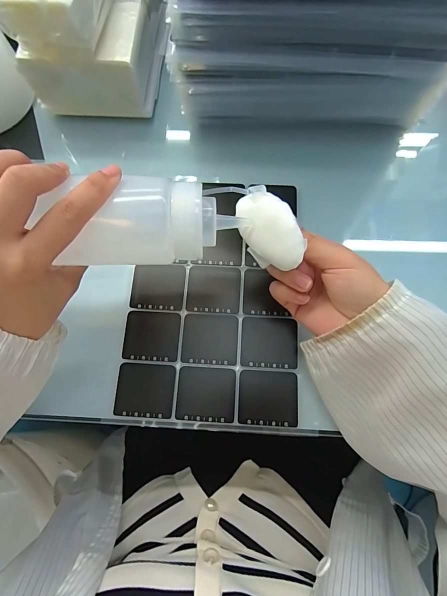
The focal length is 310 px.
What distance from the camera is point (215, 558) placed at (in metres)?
0.266

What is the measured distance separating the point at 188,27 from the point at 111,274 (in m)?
0.248

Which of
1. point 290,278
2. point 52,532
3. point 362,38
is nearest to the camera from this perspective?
point 290,278

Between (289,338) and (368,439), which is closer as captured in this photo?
(368,439)

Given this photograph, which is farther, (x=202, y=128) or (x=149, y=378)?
(x=202, y=128)

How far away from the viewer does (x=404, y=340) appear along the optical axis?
21.7 centimetres

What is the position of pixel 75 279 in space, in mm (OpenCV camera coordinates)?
(-114, -14, 236)

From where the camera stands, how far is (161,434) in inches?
18.69

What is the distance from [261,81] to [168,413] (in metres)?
0.342

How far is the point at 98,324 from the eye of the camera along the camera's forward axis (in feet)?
1.071

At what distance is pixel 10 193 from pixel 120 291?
0.591 ft

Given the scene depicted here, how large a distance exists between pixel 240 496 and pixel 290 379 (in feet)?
0.519

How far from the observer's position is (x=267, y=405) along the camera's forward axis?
0.959 ft

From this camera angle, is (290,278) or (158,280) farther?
(158,280)

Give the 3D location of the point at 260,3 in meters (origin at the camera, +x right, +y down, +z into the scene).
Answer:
(0.033, -0.263, 0.275)

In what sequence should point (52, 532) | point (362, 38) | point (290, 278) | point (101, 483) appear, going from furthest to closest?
point (101, 483) → point (52, 532) → point (362, 38) → point (290, 278)

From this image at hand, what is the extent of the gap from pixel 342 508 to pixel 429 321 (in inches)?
9.51

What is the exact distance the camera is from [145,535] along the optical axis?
332 mm

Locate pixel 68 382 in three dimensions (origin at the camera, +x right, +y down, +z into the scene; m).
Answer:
(-0.154, 0.084, 0.308)

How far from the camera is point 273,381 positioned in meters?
0.298

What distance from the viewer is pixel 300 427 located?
0.286 metres

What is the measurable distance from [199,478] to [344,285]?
291 mm

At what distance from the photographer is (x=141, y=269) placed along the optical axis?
333mm
